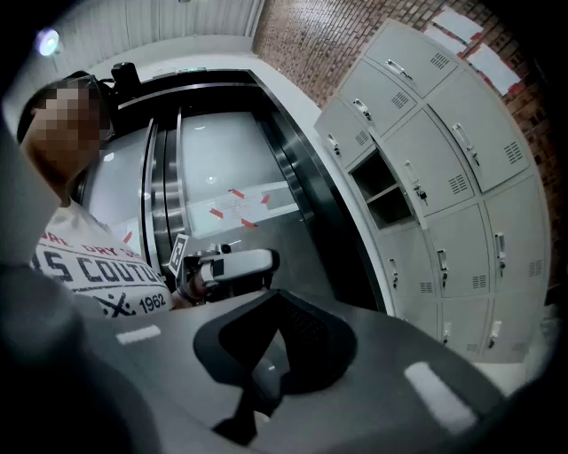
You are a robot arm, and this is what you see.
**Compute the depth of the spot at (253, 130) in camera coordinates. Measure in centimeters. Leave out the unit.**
101.6

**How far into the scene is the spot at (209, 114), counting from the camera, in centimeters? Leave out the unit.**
92.6

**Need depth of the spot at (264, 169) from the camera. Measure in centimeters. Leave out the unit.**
92.3

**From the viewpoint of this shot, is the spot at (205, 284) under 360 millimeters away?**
yes

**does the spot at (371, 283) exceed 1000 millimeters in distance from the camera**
no

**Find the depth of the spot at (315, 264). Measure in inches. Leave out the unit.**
32.7

